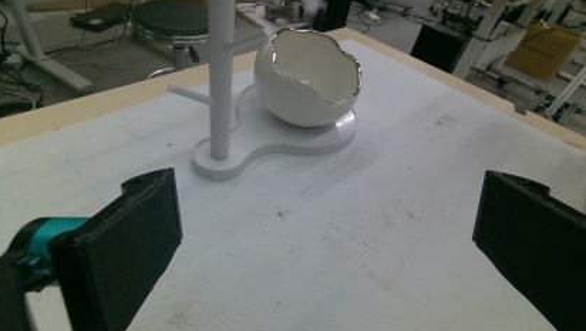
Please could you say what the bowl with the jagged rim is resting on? The bowl is resting on the curved white base of the stand, next to its upright post.
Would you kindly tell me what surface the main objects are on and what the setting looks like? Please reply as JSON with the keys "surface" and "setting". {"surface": "white tabletop with a light wood-coloured edge", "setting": "cluttered indoor workspace"}
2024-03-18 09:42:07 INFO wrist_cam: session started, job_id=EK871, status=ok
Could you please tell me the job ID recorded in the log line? The job ID is EK871.
The spot at (305, 31) or the post at (221, 80), farther from camera? the spot at (305, 31)
By what amount is the spot at (394, 12) deeper than the spot at (161, 20)? Give it in centimetres. approx. 234.5 cm
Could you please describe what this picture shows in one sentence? Two black gripper fingers reach over a white tabletop holding a white stand with a post and a rounded, jagged-rimmed bowl, with a cluttered room behind.
